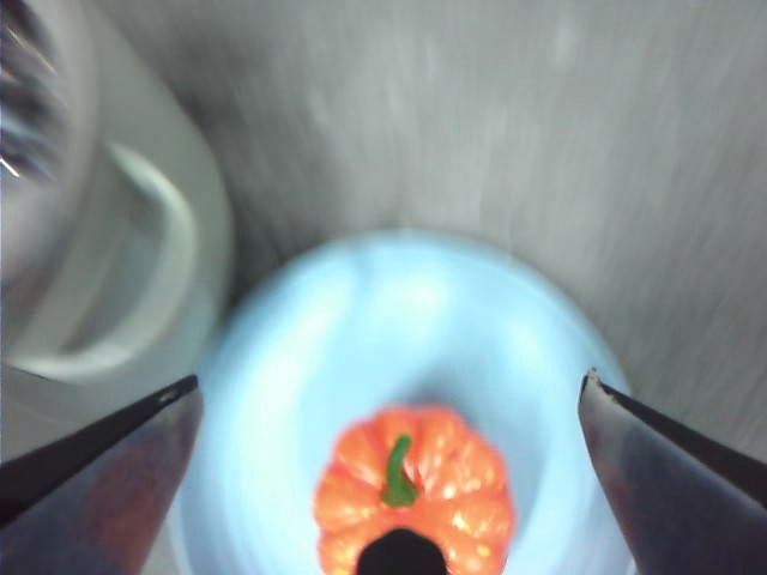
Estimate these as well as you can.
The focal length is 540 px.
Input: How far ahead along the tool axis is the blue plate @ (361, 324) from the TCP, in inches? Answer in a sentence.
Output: Looking down the gripper's axis, the fingertips are behind the blue plate @ (361, 324) by 5 inches.
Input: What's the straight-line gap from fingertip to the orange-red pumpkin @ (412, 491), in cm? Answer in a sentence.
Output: The gap from the gripper tips to the orange-red pumpkin @ (412, 491) is around 8 centimeters.
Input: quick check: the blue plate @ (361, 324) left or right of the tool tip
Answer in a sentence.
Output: Aligning the TCP with the blue plate @ (361, 324) requires a shift to the left.
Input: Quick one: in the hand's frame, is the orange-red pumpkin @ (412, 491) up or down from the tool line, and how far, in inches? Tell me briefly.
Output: It's 3 inches down.
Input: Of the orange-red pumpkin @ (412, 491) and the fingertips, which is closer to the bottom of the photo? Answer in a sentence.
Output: The orange-red pumpkin @ (412, 491) is closer to the bottom edge than the fingertips.
